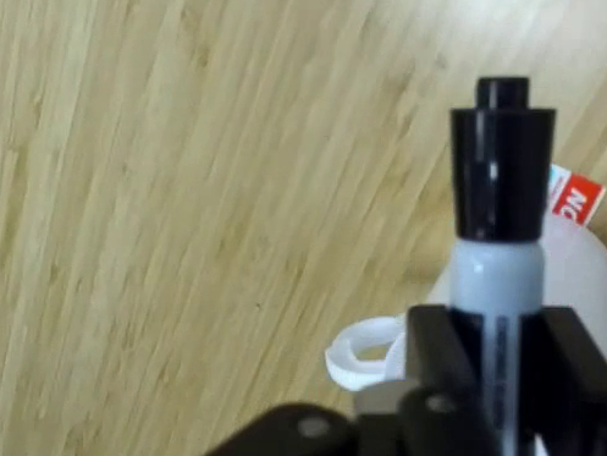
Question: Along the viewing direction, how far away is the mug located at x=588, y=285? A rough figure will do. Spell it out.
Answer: Eleven inches

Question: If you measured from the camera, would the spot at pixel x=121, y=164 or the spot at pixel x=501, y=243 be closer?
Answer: The spot at pixel x=501, y=243

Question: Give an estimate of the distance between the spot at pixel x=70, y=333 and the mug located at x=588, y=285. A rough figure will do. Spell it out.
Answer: Eleven inches

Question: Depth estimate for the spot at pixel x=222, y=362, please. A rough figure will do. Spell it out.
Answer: Seventeen inches

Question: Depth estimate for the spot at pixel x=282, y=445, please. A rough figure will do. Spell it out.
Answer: Five inches

